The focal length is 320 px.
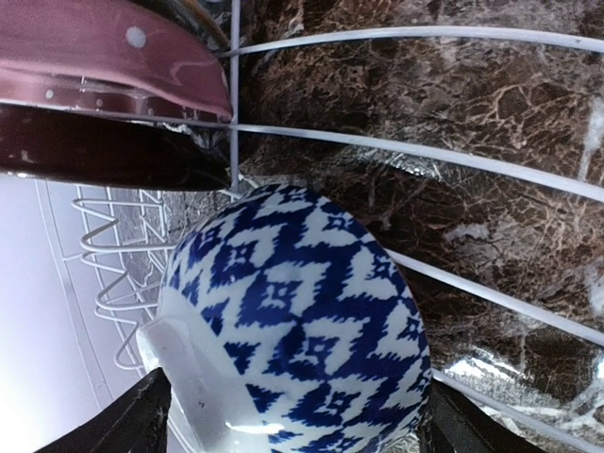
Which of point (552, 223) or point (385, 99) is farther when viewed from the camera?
point (385, 99)

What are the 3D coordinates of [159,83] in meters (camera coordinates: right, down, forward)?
(-0.035, -0.038, 0.075)

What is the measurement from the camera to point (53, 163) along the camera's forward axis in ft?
0.246

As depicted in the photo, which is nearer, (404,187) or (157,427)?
(157,427)

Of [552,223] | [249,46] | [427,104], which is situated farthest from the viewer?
[249,46]

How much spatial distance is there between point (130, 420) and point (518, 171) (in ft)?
0.404

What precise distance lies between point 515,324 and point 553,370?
0.022 m

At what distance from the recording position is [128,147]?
0.096m

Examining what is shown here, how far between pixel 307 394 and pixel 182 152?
91mm

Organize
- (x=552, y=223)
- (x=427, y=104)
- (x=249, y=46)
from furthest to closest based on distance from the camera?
(x=249, y=46)
(x=427, y=104)
(x=552, y=223)

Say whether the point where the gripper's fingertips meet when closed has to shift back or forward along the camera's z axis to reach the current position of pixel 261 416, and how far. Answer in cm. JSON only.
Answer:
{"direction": "back", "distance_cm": 2.1}

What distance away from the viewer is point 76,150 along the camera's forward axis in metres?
0.082

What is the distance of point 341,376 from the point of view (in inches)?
2.78

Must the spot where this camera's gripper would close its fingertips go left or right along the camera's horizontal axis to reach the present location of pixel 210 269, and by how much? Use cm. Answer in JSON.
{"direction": "left", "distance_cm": 2.2}

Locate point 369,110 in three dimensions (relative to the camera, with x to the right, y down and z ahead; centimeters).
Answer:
(2.7, -4.1, 10.7)

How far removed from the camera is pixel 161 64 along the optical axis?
0.074 meters

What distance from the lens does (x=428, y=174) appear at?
0.317ft

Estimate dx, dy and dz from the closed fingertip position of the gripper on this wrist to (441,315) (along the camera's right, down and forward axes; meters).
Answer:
(0.052, -0.020, 0.011)

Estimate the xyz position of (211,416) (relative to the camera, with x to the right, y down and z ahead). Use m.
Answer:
(-0.023, 0.052, 0.077)

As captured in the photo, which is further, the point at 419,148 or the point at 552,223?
the point at 419,148

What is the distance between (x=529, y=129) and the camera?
0.068 meters

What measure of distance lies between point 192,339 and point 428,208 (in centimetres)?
8.3

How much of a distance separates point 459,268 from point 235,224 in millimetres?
72

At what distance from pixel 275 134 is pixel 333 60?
4.7cm

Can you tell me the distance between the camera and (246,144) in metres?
0.168

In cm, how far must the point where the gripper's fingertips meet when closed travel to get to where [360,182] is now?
7.7

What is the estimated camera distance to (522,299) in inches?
3.15
